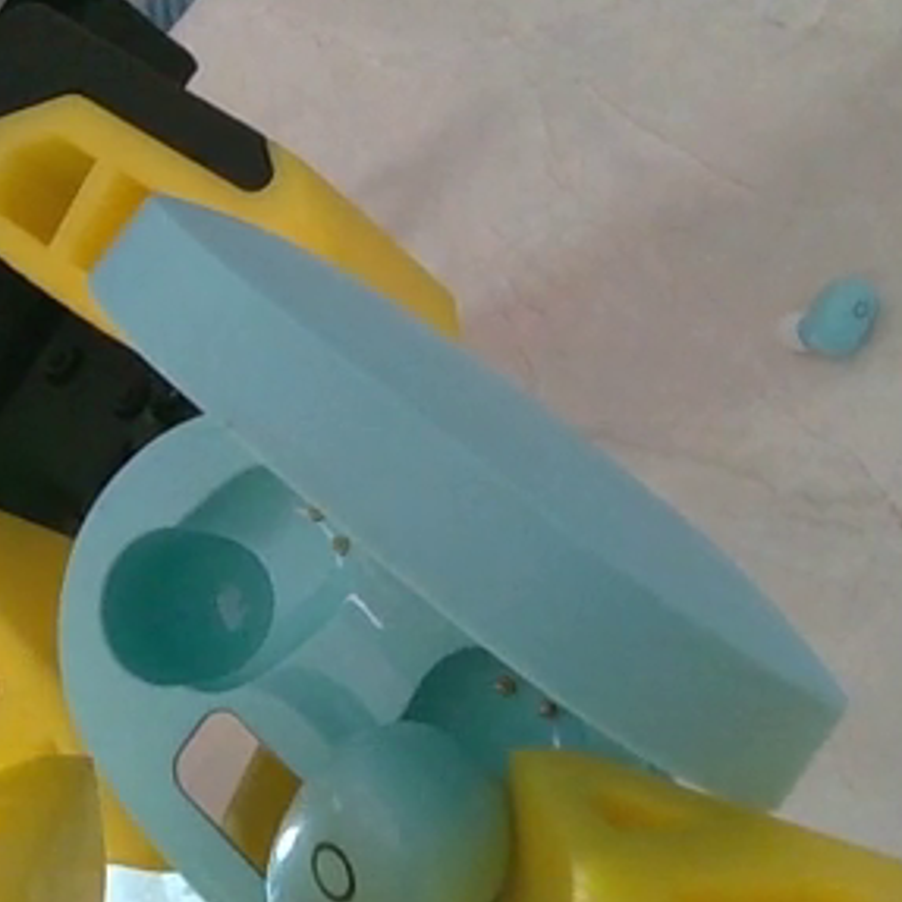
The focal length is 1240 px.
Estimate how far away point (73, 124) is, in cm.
12.9
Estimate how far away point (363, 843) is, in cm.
9.1
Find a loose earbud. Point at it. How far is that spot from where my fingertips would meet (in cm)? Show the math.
Where the fingertips would meet: at (300, 818), depth ~ 9.3 cm
Loose earbud: at (837, 322), depth ~ 34.1 cm
Ahead = object depth - fingertip depth = 34.1 - 9.3 = 24.8 cm
Right of the fingertips ~ 15.3 cm
Down from the fingertips ~ -4.4 cm
Straight-line distance = sqrt(ahead**2 + right**2 + down**2) = sqrt(24.8**2 + 15.3**2 + (-4.4)**2) = 29.5 cm
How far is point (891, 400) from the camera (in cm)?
33.6
